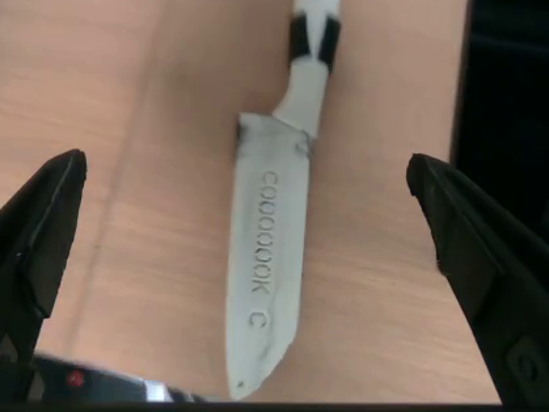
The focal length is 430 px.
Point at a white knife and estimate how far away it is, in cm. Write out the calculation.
Position in the image: (277, 135)
Endpoints: (236, 168), (308, 178)
Span in pixels = √((308 - 236)² + (178 - 168)²) = 73 px
Actual span ≈ 4.6 cm
Distance from the camera = focal length × actual span / span in pixels = 430 × 4.6 / 73 = 27.1 cm
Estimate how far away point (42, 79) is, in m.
0.30
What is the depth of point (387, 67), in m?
0.29
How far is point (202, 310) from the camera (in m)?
0.27
